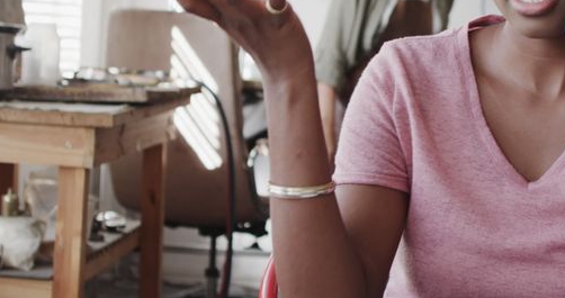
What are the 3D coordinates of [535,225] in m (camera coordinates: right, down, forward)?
(0.31, 0.09, 1.25)

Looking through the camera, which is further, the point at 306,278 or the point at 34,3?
the point at 34,3

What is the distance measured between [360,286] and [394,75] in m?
0.29

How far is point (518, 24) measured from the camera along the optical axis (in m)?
1.37

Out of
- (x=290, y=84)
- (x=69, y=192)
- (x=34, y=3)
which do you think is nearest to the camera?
(x=290, y=84)

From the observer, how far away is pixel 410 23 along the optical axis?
12.0 feet

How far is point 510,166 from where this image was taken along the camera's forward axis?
1290mm

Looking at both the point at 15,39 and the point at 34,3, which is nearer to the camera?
the point at 15,39

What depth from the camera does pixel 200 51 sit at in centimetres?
362

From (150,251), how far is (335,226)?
7.21ft

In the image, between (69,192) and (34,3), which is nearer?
(69,192)

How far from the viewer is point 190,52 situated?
11.9ft

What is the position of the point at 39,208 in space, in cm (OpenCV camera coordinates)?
(-69, 17, 311)

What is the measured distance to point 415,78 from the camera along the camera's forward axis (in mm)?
1382

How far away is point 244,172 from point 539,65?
227 cm

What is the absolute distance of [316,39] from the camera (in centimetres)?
527

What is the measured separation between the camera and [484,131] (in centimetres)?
132

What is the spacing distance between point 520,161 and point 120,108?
1.38 m

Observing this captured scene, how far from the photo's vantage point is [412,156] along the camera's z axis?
1.33 meters

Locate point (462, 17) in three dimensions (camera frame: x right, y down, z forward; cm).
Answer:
(89, -65, 514)

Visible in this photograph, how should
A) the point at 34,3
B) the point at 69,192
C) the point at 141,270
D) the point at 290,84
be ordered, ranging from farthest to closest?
the point at 34,3
the point at 141,270
the point at 69,192
the point at 290,84

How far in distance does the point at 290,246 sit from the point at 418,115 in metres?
0.26

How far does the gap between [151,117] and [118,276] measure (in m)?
2.18
